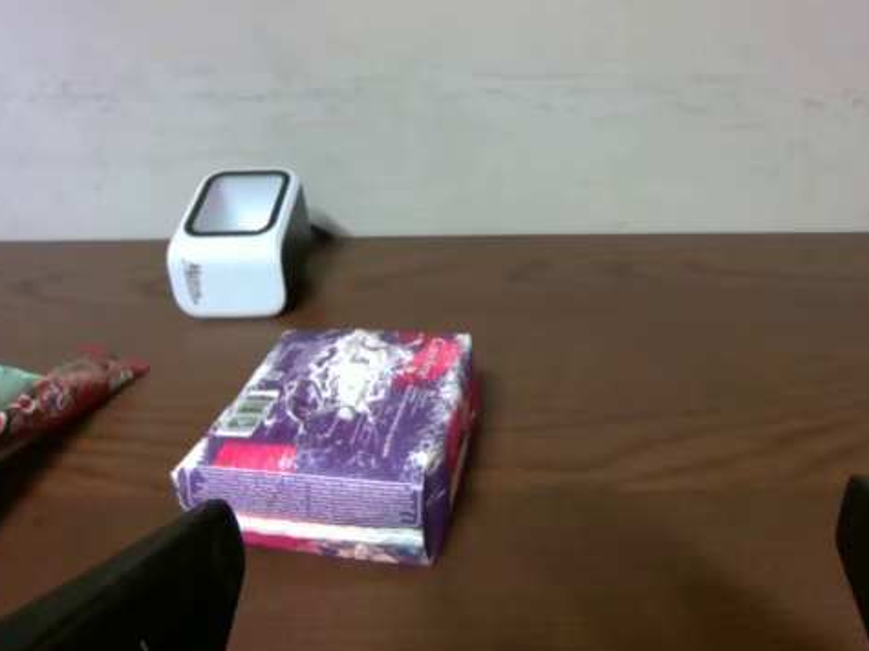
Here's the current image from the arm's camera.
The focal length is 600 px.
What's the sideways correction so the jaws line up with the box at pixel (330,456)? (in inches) left: 3.4 inches
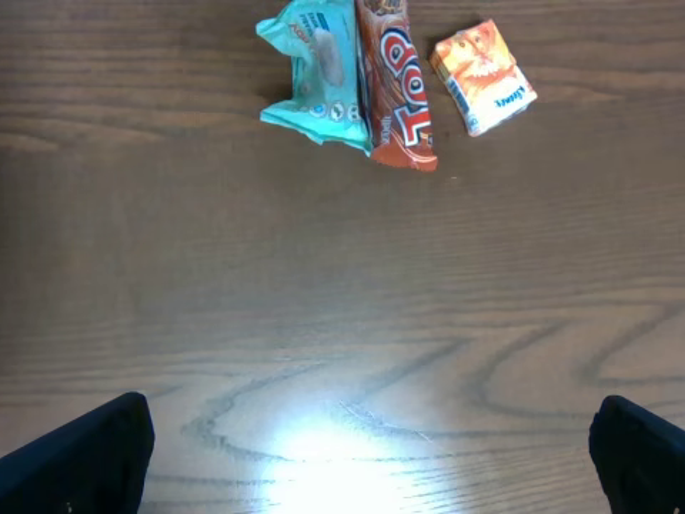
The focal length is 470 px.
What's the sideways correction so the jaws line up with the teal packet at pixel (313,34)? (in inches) left: 1.5 inches
